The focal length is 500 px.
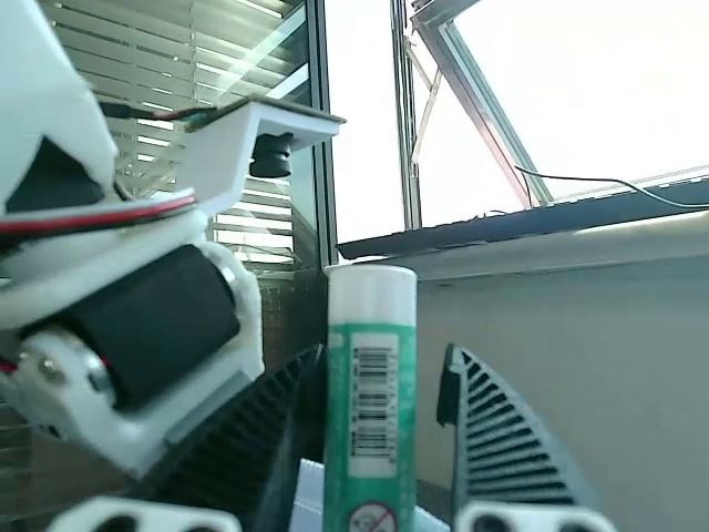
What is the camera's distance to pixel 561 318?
1.475 ft

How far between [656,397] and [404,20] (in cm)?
81.2

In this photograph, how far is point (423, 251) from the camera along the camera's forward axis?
21.19 inches

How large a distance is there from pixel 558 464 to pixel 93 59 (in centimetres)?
77.1

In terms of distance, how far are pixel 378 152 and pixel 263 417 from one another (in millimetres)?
876

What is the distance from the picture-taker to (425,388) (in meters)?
0.604

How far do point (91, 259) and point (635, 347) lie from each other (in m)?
0.407

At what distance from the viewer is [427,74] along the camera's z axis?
38.01 inches

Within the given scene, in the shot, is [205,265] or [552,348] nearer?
[205,265]

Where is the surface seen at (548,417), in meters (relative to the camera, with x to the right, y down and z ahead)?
(0.169, 0.140, 0.466)

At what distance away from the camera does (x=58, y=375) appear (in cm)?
9.0

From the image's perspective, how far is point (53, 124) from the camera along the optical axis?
98 mm

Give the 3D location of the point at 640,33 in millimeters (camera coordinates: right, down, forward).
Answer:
(384, -326, 701)

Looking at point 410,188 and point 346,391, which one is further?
point 410,188

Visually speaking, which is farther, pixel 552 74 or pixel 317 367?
pixel 552 74

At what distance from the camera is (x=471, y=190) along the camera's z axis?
39.21 inches

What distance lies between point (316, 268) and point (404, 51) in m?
0.458

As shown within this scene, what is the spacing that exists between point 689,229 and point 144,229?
1.145 ft

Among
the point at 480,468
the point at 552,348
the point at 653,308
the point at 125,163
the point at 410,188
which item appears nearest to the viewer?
the point at 480,468

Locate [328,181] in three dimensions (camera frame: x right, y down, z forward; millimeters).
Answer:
(-65, -146, 852)

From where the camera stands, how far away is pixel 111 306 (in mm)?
94

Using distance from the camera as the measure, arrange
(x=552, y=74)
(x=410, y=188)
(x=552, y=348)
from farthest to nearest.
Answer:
(x=410, y=188) → (x=552, y=74) → (x=552, y=348)

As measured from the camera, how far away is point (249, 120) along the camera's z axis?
0.136 metres
